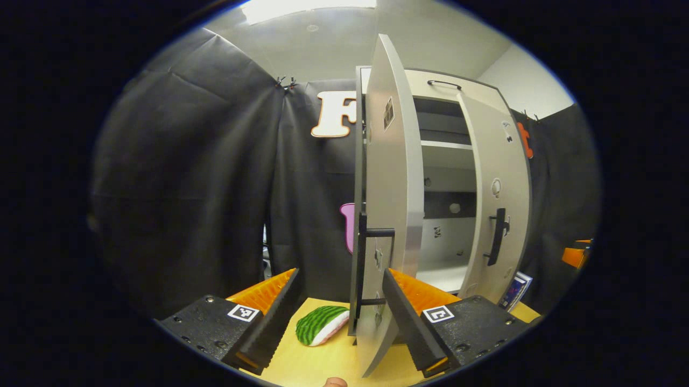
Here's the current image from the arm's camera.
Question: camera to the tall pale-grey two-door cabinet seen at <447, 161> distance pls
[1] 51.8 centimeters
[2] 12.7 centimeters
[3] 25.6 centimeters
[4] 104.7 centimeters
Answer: [1] 51.8 centimeters

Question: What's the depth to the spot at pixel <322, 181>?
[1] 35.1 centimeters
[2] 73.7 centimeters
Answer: [2] 73.7 centimeters

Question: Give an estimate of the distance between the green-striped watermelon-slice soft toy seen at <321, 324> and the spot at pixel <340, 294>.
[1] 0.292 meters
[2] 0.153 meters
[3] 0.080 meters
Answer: [1] 0.292 meters

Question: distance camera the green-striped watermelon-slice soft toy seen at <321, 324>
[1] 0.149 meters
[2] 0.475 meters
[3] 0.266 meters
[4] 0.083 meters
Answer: [2] 0.475 meters

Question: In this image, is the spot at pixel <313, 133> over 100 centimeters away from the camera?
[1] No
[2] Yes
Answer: [1] No

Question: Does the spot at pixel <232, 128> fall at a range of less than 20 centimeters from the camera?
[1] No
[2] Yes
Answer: [1] No

